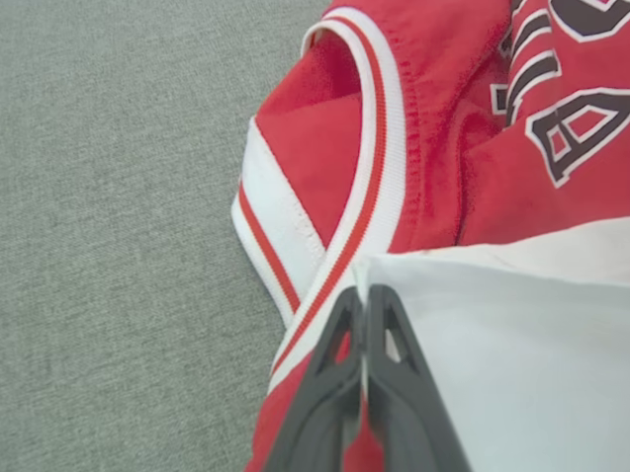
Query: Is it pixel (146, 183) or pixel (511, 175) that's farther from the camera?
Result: Pixel (146, 183).
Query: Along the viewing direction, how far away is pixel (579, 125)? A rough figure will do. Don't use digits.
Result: One hundred seventy-seven millimetres.
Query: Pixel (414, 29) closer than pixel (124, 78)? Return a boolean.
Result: True
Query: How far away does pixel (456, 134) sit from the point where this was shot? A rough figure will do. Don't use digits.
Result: One hundred sixty-six millimetres.
